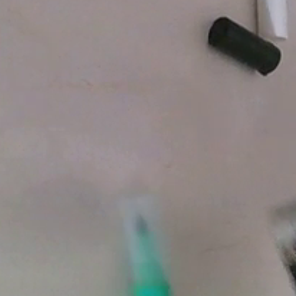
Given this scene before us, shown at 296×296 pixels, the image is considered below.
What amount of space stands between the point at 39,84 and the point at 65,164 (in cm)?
3.2

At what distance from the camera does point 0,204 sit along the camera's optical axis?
0.654ft

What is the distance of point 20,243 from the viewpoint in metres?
0.203

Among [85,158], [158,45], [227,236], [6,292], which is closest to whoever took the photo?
[6,292]

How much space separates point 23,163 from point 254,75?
136 mm

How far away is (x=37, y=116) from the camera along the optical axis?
20.9 centimetres

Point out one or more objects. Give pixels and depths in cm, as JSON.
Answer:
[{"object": "loose black cap", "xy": [246, 46], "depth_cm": 26.7}]

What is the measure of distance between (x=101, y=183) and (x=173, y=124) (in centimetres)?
4.6

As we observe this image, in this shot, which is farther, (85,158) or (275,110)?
(275,110)

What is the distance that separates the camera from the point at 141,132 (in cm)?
24.0

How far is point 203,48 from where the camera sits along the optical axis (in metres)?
0.265

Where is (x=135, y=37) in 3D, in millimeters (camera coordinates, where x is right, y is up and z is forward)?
(-5, 47, 239)

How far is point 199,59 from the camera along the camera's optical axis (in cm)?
26.2

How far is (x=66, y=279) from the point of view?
8.44 inches

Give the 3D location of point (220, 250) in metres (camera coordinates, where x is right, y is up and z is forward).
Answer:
(0.034, -0.048, 0.267)

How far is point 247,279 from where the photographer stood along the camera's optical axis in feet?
0.914

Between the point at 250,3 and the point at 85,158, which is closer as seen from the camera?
the point at 85,158

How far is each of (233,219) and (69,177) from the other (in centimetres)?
9.4
